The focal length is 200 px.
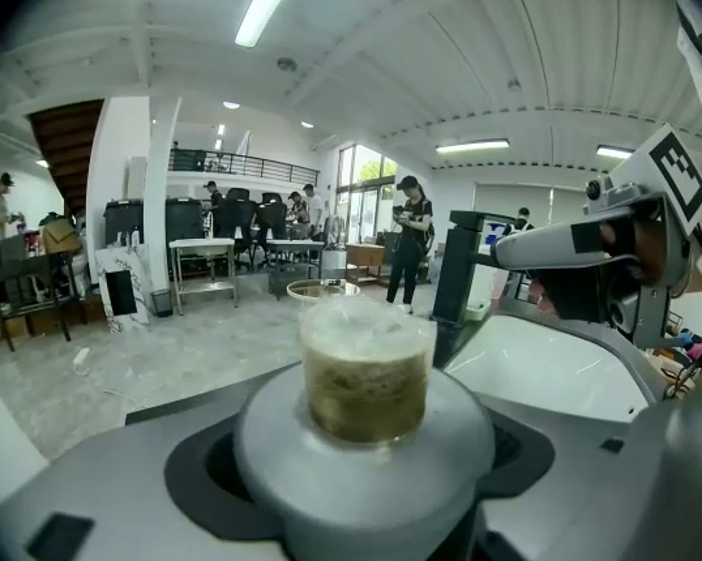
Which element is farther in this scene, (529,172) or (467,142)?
(529,172)

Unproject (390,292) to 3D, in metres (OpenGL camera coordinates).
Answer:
(0.526, -0.162, -2.567)

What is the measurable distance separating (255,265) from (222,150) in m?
7.046

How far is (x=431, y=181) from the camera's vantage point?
5211 millimetres

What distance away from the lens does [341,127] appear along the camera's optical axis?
3.205 meters

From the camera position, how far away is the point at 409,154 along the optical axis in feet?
14.447

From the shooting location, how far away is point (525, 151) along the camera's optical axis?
2765mm

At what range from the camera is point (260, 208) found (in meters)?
2.856

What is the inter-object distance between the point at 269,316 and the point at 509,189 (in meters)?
5.809

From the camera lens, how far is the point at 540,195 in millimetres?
3293

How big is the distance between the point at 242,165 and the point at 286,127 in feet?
7.939

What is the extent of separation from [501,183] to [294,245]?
4.985 m

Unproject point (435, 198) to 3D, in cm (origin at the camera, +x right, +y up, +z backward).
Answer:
(237.5, 240.4, -521.6)

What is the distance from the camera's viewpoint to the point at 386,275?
175.26 inches

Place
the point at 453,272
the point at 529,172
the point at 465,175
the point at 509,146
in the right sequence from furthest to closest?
the point at 465,175 → the point at 529,172 → the point at 509,146 → the point at 453,272

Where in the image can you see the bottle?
(364, 416)

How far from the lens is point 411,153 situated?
14.328ft

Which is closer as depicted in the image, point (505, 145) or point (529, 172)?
point (505, 145)
